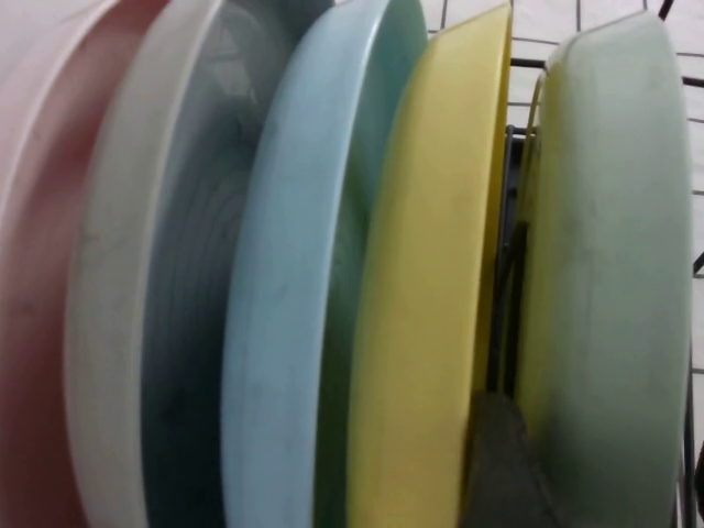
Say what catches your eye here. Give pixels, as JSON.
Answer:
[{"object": "mint-green plate", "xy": [605, 286]}]

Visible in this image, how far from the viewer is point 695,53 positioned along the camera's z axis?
0.38 m
